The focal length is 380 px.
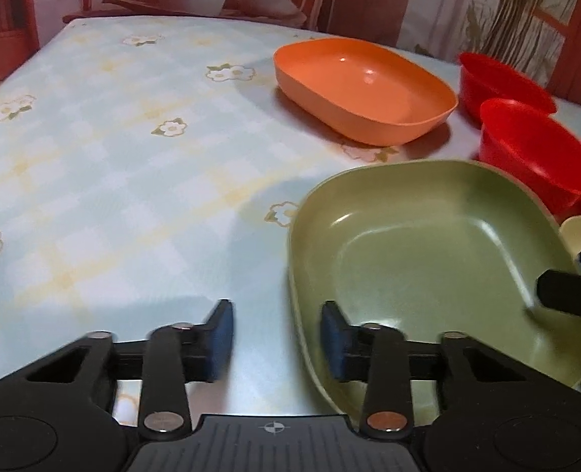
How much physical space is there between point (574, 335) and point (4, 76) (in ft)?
3.231

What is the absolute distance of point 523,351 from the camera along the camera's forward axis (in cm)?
16.6

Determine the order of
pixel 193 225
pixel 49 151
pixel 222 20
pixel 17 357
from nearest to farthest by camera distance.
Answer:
pixel 17 357 → pixel 193 225 → pixel 49 151 → pixel 222 20

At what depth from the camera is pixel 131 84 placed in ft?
0.988

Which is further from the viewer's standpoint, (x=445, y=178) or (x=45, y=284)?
(x=445, y=178)

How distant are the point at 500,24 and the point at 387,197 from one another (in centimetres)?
49.5

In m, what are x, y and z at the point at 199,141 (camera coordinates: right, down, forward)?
(-0.064, -0.067, 0.258)

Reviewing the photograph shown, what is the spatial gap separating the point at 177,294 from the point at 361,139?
17.2 cm

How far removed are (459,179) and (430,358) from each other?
0.151 m

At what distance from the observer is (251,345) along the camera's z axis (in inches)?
6.68

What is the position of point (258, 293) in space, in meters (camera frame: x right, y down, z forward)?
(-0.016, 0.029, 0.188)

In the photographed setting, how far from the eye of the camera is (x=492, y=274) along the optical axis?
0.197 metres

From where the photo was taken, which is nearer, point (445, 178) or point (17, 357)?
point (17, 357)

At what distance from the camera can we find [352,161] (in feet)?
0.878

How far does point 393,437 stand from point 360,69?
1.183ft

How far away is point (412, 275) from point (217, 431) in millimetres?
159

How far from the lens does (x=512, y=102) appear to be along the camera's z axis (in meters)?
0.279

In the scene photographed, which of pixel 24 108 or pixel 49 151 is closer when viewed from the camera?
pixel 49 151

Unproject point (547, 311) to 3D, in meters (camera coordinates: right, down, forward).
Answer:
(0.144, 0.044, 0.173)

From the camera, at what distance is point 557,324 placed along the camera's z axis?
165 mm

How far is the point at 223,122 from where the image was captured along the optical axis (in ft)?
0.909

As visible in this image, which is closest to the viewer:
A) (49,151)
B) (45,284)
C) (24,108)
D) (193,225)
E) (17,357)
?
(17,357)

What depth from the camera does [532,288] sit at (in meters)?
0.185
